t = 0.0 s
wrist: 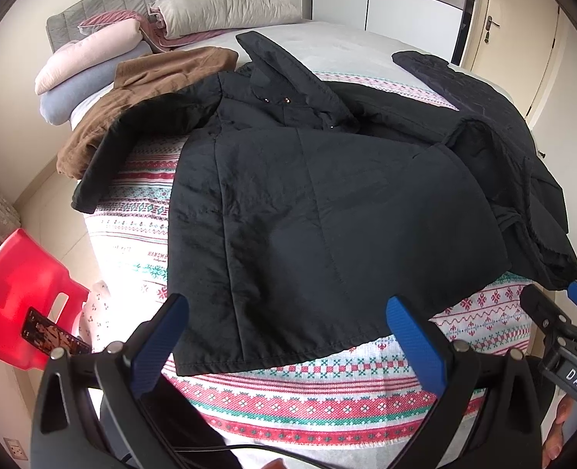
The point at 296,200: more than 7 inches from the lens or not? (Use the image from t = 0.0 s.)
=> yes
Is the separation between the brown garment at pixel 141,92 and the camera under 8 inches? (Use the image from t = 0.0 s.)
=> no
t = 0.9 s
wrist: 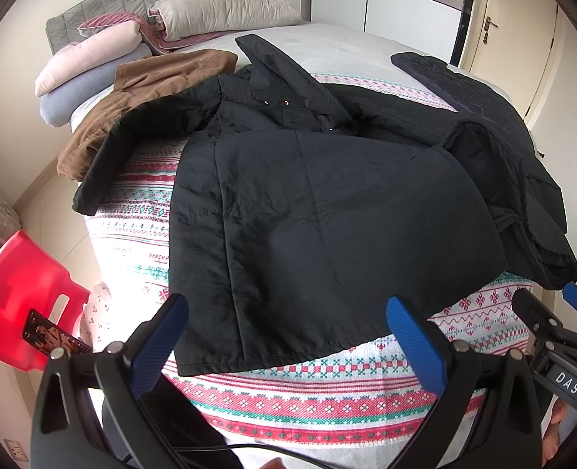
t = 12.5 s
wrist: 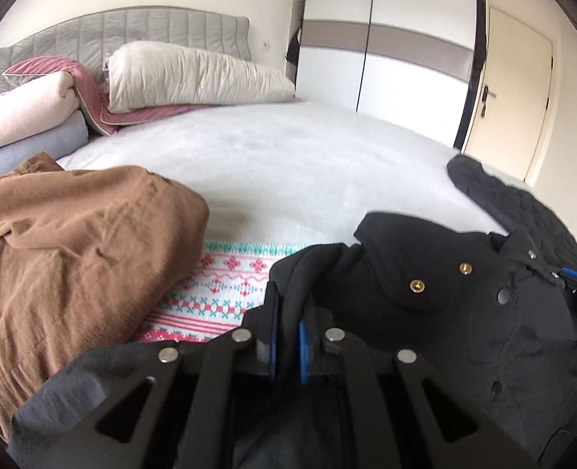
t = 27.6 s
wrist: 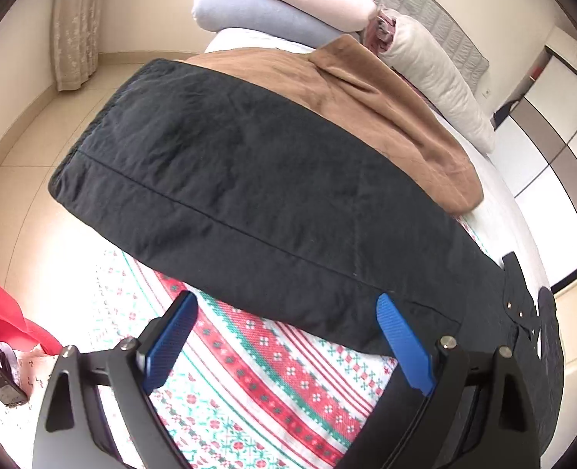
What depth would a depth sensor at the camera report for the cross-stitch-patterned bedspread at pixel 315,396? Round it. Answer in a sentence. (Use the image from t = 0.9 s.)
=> It's roughly 7 inches from the lens.
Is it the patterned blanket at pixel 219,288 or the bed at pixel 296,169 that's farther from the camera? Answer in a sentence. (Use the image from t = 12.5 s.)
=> The more distant is the bed.
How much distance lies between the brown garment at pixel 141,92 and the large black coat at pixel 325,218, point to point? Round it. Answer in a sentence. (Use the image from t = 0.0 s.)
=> I get 24 inches.
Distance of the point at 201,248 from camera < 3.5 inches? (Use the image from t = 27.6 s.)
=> no
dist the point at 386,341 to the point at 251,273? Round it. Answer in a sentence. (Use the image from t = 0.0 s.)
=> They're about 6 inches apart.
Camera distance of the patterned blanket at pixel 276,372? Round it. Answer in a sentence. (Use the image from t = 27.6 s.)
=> The patterned blanket at pixel 276,372 sits about 5 inches away.
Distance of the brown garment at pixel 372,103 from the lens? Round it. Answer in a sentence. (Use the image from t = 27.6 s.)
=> I'd say 12 inches.
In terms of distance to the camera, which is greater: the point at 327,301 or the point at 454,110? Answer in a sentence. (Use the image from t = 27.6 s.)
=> The point at 454,110 sits farther back.
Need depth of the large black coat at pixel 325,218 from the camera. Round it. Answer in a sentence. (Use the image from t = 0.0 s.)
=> Its depth is about 10 inches.
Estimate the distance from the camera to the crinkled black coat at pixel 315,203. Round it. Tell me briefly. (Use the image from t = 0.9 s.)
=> Roughly 11 inches.
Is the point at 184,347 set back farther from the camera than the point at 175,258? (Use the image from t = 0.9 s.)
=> no
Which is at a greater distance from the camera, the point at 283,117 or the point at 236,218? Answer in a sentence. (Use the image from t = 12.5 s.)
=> The point at 283,117 is deeper.
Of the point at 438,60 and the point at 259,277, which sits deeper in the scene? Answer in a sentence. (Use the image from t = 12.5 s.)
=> The point at 438,60 is further away.
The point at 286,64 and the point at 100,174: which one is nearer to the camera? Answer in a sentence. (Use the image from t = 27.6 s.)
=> The point at 100,174 is the nearer one.
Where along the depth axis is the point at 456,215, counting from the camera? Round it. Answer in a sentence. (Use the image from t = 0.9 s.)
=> The depth is 7 inches.
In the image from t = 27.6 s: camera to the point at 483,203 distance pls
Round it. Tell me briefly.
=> Roughly 19 inches.
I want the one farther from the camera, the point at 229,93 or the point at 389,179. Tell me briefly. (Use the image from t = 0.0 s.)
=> the point at 229,93
